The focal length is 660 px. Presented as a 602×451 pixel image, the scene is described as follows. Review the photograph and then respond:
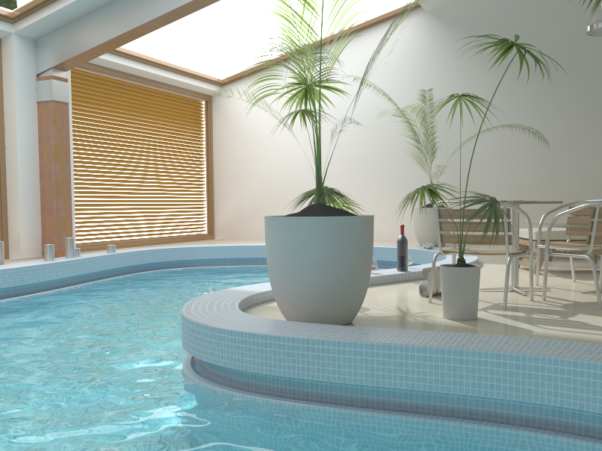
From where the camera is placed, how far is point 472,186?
11.8 meters

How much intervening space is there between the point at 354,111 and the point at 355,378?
1000cm

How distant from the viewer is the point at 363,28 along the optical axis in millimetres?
12397

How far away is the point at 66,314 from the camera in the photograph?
5.96m

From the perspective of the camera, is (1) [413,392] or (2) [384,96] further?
(2) [384,96]

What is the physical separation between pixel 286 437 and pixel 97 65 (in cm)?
930

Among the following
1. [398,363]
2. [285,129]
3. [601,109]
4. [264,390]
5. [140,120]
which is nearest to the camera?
[398,363]

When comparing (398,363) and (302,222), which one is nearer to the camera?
(398,363)

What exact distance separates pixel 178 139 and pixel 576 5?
758 centimetres

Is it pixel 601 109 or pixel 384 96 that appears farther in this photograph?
pixel 384 96

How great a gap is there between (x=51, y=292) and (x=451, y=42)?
8040mm

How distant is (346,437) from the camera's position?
108 inches

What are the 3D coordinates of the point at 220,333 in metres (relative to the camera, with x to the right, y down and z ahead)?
(-0.42, 0.56, 3.44)

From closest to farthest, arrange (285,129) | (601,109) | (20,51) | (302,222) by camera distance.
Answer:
(302,222)
(20,51)
(601,109)
(285,129)

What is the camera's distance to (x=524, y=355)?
9.07ft

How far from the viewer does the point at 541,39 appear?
11.2m

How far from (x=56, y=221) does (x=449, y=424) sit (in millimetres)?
7601

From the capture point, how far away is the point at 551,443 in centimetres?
264

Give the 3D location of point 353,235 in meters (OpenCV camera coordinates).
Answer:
(0.30, 0.06, 3.73)

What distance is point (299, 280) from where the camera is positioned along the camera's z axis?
3.72m

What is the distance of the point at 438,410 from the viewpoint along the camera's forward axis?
3.02m

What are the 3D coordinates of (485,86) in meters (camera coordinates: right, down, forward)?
(3.21, -2.42, 11.61)

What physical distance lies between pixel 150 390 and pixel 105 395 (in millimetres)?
227
